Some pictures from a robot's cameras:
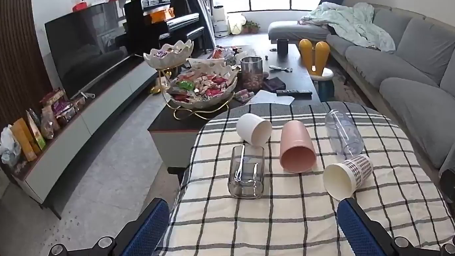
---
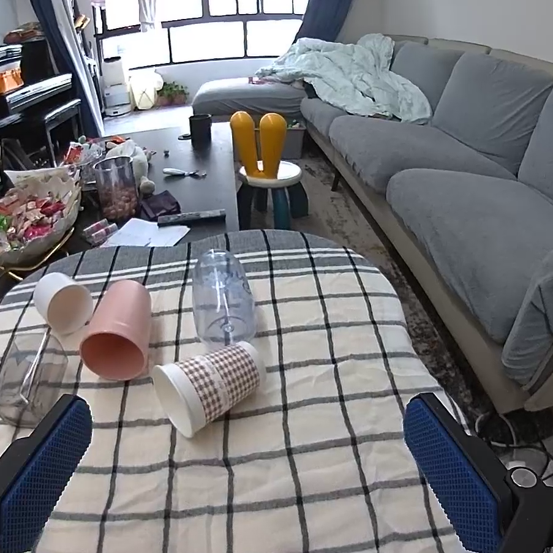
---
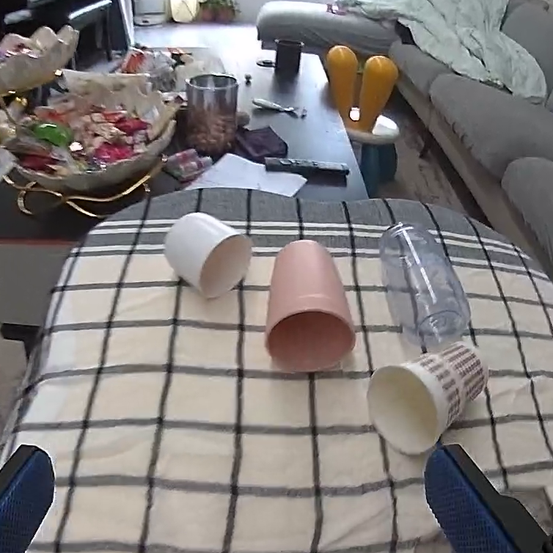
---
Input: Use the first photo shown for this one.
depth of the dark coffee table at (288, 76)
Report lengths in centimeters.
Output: About 104.4 cm.
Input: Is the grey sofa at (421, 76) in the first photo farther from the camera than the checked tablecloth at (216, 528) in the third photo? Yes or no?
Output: Yes.
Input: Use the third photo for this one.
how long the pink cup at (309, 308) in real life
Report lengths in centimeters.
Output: About 12.2 cm.
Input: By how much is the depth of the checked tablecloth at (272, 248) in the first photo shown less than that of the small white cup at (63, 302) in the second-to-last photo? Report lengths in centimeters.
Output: 13.7 cm.
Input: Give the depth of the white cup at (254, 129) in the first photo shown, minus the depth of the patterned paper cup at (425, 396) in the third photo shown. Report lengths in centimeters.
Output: 14.6 cm.
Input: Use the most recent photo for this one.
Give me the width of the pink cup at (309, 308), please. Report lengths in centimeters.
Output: About 6.5 cm.
